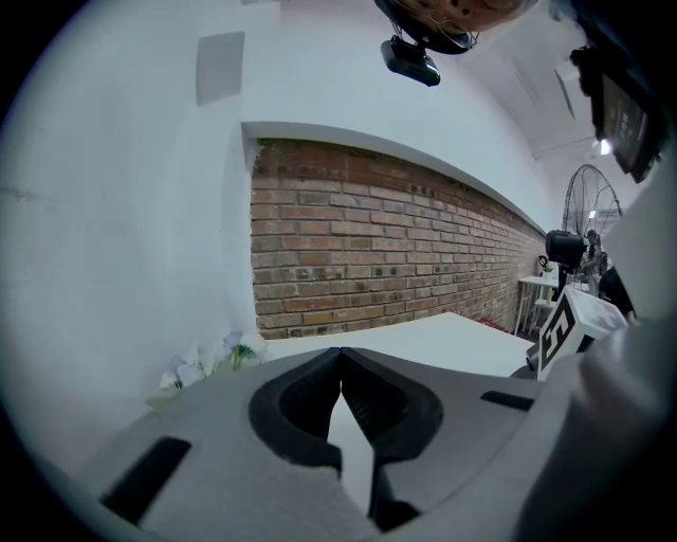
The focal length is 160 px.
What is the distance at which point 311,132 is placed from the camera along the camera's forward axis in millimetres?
457

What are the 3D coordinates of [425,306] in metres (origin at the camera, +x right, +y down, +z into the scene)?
(0.461, 0.193, 0.779)

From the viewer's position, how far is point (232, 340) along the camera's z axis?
20.1cm

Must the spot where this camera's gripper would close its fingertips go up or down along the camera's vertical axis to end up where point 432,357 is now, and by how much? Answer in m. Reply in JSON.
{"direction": "down", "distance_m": 0.139}

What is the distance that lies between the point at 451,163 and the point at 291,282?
909 mm

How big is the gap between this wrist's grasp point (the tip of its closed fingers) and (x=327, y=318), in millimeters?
543

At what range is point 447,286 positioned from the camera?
82.0 cm

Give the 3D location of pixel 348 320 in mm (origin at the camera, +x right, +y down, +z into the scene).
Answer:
(39, 212, 658)

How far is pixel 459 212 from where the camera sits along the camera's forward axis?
0.82m

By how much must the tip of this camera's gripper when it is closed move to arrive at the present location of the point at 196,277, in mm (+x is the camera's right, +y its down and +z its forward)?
(-356, -35, 201)

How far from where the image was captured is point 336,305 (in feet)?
2.10

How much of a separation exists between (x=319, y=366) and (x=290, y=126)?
64.9 cm

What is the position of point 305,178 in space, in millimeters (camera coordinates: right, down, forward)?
(-134, -361, 566)

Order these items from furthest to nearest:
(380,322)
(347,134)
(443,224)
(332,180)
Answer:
(443,224) > (380,322) > (332,180) > (347,134)

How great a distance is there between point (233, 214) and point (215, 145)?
20.3cm

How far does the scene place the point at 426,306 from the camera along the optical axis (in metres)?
0.78

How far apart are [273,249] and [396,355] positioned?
1.681 feet

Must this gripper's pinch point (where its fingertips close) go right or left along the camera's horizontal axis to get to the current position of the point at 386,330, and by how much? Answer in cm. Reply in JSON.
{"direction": "right", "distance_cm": 13.1}

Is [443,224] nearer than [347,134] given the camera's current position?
No

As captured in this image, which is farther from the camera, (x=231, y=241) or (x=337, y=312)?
(x=337, y=312)

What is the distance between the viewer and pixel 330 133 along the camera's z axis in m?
0.47

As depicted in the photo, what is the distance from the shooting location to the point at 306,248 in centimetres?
58.9

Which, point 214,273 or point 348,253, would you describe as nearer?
point 214,273

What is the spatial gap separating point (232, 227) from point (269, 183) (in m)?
0.24

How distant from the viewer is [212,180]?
12.05 inches

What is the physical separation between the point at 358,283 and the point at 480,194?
1.19 metres

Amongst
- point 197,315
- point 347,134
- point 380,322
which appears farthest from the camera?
point 380,322
